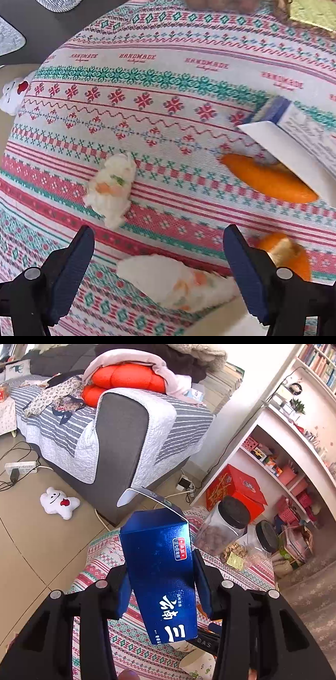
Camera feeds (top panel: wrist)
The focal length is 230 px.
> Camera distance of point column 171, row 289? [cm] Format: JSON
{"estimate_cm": 14.4}
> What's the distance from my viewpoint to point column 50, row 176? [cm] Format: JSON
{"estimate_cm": 20.8}
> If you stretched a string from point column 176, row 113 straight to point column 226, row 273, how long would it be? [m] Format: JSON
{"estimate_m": 0.140}
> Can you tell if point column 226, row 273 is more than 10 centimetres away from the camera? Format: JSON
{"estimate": true}
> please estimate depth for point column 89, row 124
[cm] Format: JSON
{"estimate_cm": 20.7}
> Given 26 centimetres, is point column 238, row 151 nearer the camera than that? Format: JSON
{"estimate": true}
